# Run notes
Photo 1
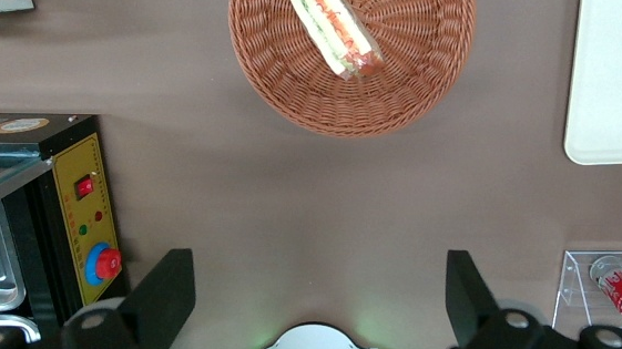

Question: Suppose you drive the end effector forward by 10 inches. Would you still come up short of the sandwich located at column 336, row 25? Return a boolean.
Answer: True

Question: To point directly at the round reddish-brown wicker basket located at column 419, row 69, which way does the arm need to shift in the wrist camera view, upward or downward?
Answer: Up.

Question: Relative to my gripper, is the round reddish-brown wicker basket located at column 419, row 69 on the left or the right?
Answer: Right.

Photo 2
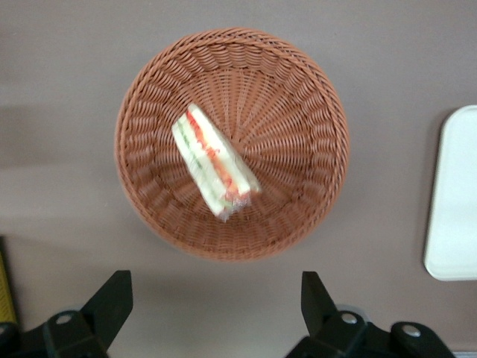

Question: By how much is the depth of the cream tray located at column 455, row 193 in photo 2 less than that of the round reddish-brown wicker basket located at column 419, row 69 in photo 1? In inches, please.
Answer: 5.5 inches.

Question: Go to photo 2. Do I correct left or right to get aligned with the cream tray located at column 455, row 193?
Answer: Right.

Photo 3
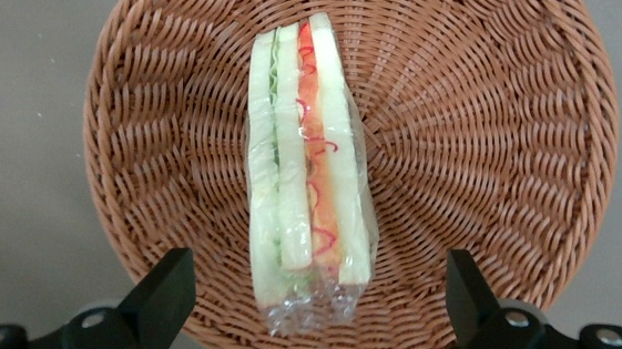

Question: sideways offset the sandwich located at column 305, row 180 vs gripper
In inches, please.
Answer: Left 0.4 inches.

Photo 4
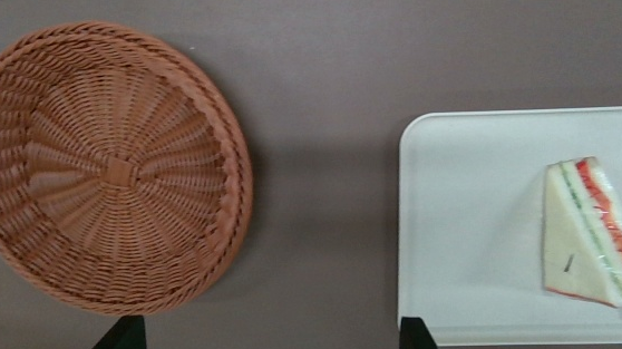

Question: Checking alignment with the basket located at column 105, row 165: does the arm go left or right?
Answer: Left.

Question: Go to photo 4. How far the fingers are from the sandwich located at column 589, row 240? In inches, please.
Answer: 14.0 inches.

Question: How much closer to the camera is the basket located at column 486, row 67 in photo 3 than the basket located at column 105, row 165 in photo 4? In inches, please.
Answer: 7.5 inches.

